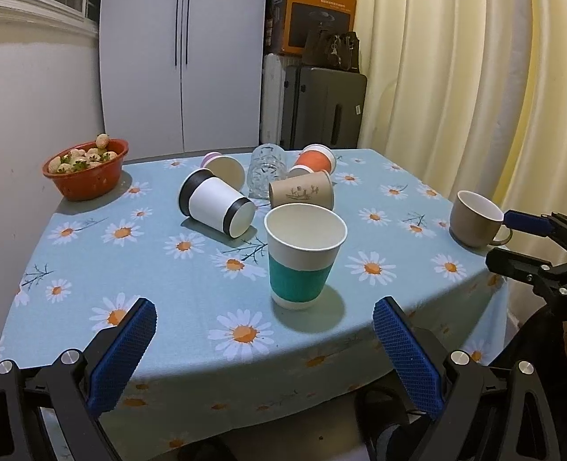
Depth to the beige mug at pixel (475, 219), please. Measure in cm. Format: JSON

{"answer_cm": 36.0}

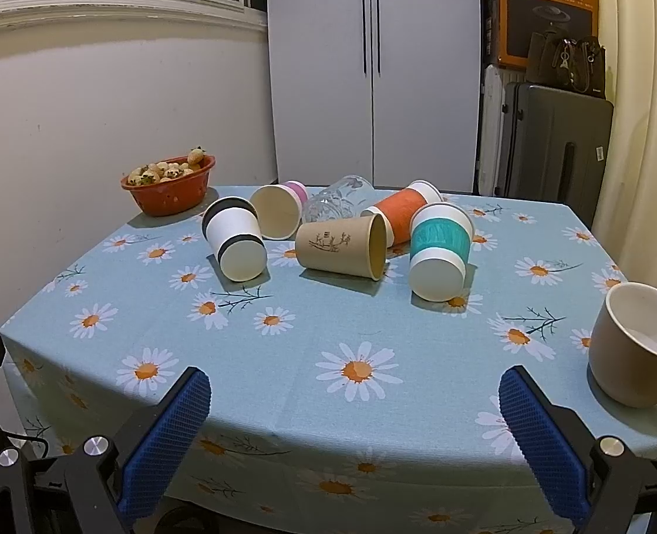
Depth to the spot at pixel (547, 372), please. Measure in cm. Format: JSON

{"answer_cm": 25.1}

